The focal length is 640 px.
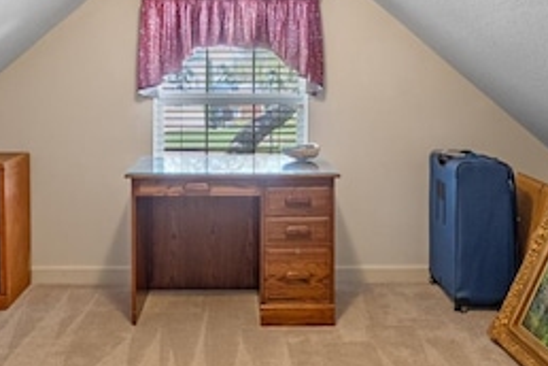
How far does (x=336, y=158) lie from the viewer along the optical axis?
4.01 meters

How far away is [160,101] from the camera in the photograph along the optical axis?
154 inches

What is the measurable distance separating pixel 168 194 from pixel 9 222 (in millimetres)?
1011

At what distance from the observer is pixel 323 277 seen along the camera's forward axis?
336cm

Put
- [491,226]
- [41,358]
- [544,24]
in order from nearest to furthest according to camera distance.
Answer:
1. [544,24]
2. [41,358]
3. [491,226]

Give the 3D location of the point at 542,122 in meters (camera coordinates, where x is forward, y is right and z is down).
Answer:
(3.53, 1.44, -0.35)

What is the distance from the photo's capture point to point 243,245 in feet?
12.8

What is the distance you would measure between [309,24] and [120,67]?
3.90 ft

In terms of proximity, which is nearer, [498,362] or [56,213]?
[498,362]

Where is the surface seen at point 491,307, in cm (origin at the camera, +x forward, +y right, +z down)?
(366, 116, 64)

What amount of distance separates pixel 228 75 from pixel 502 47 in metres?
1.70

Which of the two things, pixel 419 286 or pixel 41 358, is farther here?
pixel 419 286

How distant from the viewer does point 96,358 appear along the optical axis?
2947mm

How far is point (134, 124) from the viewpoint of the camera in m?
3.89

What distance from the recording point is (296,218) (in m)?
3.30

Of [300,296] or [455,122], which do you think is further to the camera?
[455,122]

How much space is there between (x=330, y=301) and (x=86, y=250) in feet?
5.14

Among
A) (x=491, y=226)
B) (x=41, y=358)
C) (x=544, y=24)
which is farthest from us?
(x=491, y=226)

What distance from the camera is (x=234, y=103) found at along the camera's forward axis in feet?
13.1

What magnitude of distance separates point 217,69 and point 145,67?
0.46m

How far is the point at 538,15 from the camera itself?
2319mm

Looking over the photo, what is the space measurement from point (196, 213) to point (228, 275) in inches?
16.2

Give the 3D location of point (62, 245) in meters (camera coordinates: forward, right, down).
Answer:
(3.96, -1.30, 0.37)
